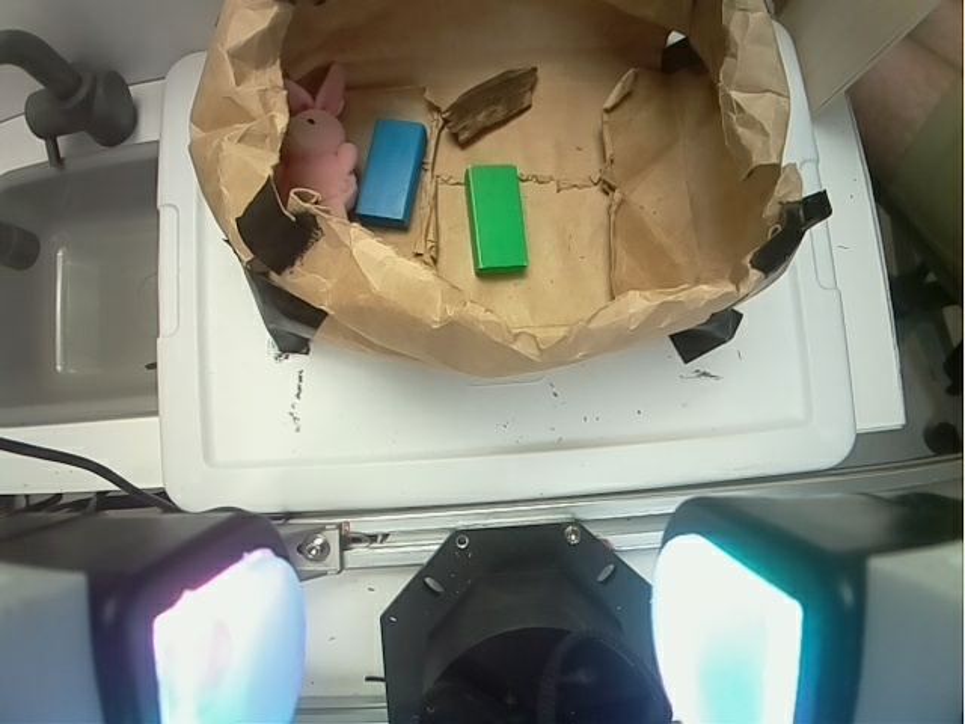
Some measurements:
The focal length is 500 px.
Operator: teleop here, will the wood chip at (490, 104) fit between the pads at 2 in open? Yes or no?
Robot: yes
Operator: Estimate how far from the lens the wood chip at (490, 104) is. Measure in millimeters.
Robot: Approximately 293 mm.
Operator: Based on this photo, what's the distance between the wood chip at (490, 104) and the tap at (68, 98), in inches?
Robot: 10 in
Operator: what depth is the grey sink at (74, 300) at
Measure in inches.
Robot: Approximately 13 in.
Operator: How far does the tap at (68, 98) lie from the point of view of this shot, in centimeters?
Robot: It's about 28 cm away.
